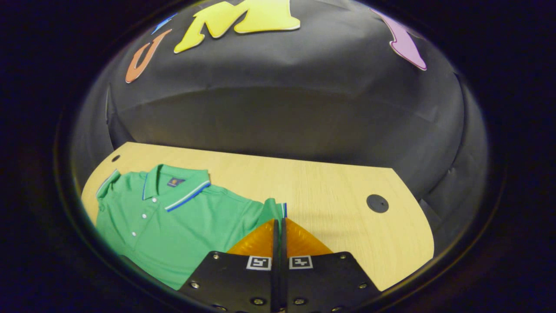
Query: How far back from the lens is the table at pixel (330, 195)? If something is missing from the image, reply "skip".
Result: ~22.4 cm.
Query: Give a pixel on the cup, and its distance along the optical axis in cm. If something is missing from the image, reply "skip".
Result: skip
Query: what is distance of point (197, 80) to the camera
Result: ~22.8 cm.
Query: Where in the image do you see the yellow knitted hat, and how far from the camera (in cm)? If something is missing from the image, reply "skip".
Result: skip
